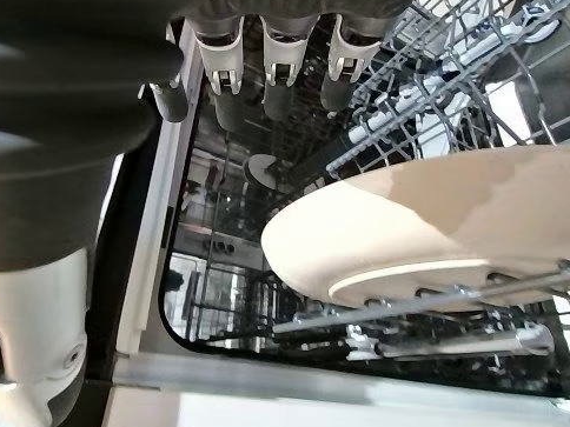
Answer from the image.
<question>Where along the depth axis is point (227, 78), counting from the camera, in millimeters?</question>
<answer>155 millimeters</answer>
<question>Would you say point (46, 306) or point (299, 46) is farther from the camera?</question>
<answer>point (299, 46)</answer>
<question>what is distance of point (61, 219) to the camera
Use millimeters.</question>
<answer>56 millimeters</answer>
